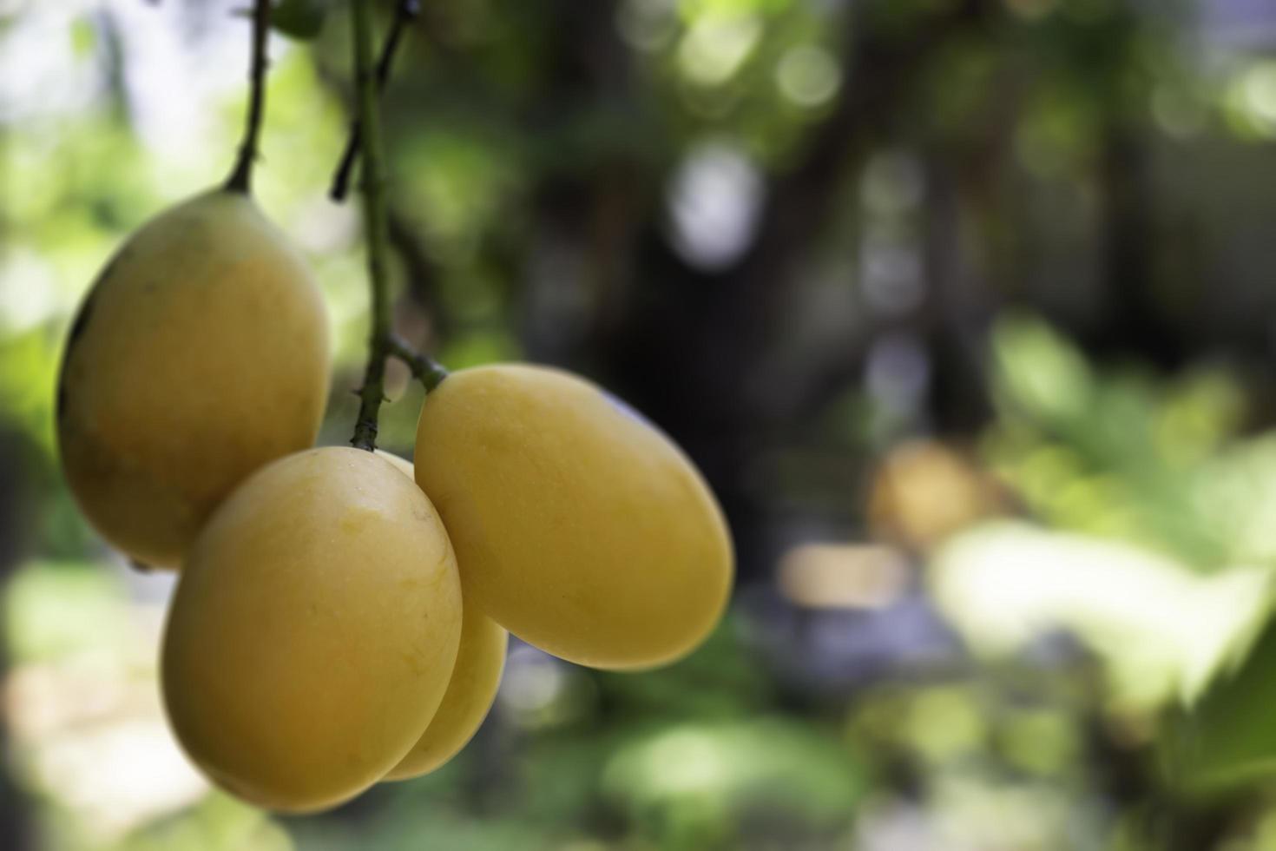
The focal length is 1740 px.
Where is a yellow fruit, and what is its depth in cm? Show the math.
Position in the image: (187, 372)
Edges: (119, 548), (257, 208)
Size in pixels = sqrt((257 - 119)^2 + (548 - 208)^2) = 367 px
True size: about 5.9 cm
Distance from the camera = focal length * true size / size in pixels = 1740 * 5.9 / 367 = 28.0 cm
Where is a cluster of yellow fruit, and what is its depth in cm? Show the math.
Position in the image: (349, 532)
Edges: (62, 379), (670, 660)
Size in pixels = sqrt((670 - 62)^2 + (660 - 379)^2) = 670 px
True size: about 10.3 cm
Distance from the camera = focal length * true size / size in pixels = 1740 * 10.3 / 670 = 26.7 cm
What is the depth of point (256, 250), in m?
0.293
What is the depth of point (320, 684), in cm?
24.0
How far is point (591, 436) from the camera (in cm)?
27.0
